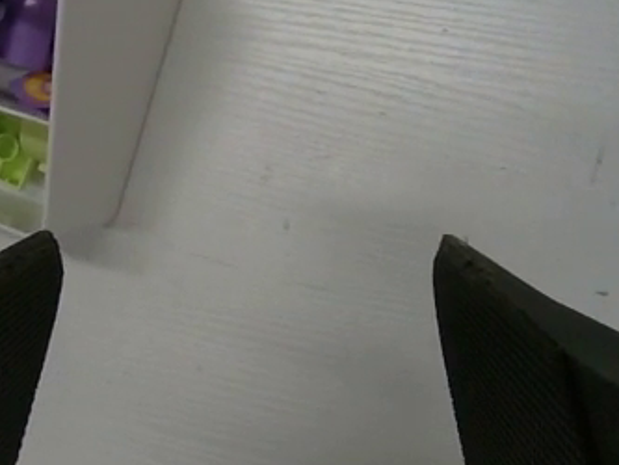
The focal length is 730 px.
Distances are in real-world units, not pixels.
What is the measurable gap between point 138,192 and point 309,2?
0.404 ft

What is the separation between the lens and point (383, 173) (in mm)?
337

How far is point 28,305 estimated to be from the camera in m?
0.13

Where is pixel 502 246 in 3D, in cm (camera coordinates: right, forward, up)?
(8.6, 33.2, -0.6)

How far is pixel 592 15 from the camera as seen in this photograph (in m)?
0.32

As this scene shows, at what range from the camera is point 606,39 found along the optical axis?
1.049ft

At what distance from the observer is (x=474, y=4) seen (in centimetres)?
32.6

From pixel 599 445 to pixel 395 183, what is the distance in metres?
0.26

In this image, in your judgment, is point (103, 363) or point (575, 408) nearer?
point (575, 408)

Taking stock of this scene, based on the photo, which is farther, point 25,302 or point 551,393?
point 25,302

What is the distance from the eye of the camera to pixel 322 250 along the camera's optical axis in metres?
0.34

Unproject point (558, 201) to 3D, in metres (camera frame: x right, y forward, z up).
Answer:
(0.110, 0.327, 0.014)

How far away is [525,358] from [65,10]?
202 mm

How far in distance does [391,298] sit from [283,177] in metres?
0.07

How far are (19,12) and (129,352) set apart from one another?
0.17 meters

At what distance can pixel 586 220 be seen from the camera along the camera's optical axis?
0.33m

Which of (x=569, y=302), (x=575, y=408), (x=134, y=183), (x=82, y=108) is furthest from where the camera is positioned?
(x=134, y=183)

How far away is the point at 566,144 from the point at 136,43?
0.637 ft

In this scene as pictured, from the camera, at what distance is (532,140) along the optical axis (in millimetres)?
327

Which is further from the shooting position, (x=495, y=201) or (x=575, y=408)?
(x=495, y=201)

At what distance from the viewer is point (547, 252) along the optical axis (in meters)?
0.33

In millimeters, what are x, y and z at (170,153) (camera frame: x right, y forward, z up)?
(-68, 350, 39)

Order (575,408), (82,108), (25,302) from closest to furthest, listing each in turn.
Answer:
(575,408), (25,302), (82,108)
